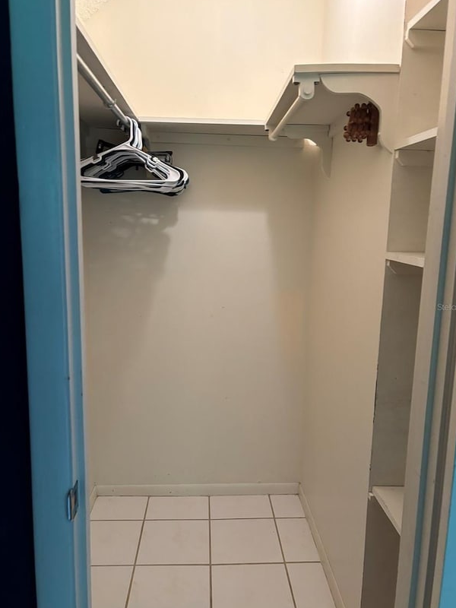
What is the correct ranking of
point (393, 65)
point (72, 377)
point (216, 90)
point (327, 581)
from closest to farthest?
point (72, 377)
point (393, 65)
point (327, 581)
point (216, 90)

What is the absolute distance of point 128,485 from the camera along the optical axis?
9.05 ft

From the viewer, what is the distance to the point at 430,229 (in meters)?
0.90

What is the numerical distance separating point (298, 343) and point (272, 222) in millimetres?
690

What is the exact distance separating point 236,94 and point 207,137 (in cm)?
28

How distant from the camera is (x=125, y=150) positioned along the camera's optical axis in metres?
2.08

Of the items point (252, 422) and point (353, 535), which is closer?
point (353, 535)

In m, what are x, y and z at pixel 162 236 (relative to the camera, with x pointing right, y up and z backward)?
(-0.35, 0.36, -2.56)

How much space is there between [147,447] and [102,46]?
2154 mm

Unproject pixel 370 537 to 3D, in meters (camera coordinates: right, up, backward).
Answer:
(0.47, -0.78, -1.57)

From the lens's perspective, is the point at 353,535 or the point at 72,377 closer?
the point at 72,377

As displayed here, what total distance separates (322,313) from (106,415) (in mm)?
1341

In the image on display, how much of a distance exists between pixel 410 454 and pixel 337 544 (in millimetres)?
1272

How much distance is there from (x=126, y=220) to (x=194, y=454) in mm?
1382

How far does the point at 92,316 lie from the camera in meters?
2.60

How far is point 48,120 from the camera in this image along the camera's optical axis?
2.41 feet

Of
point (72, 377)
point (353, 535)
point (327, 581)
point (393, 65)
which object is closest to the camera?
point (72, 377)

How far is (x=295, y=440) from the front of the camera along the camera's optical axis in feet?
9.11

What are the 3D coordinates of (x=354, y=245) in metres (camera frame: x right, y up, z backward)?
(0.49, 0.23, -1.85)

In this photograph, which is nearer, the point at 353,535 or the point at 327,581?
the point at 353,535

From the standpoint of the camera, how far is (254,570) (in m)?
2.16

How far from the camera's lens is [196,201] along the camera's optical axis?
8.33 ft

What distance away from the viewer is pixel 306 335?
2.68m
